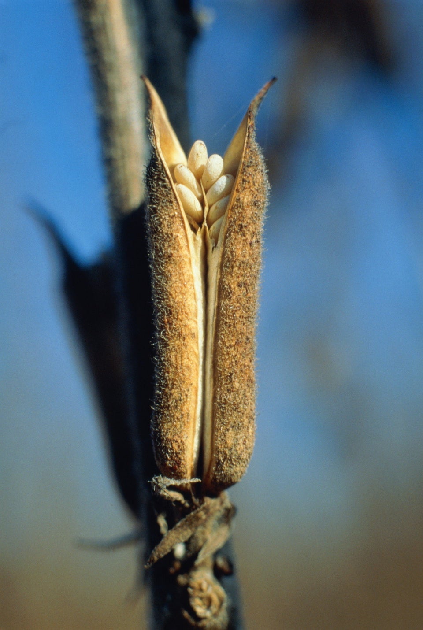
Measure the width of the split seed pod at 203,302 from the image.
Around 0.7cm.

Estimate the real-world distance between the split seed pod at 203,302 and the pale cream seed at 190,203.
Around 0.7cm.

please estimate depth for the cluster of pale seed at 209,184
Around 4.3cm.

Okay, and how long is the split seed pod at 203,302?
Around 2.8cm.

